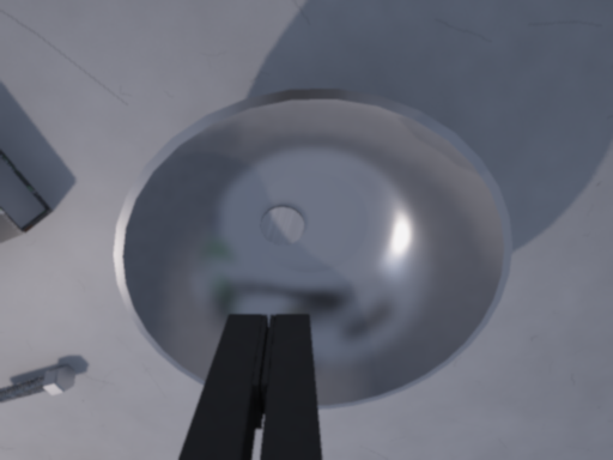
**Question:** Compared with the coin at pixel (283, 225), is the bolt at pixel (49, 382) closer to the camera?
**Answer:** no

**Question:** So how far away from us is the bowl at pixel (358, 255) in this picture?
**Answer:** 19.8 centimeters

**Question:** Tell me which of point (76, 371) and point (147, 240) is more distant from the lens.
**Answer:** point (76, 371)

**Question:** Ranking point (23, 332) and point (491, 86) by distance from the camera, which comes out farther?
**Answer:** point (23, 332)

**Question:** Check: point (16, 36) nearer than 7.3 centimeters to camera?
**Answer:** no

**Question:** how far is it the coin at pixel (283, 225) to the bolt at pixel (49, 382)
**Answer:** 18.8 centimeters

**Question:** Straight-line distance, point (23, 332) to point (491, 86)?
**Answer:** 29.8 centimeters

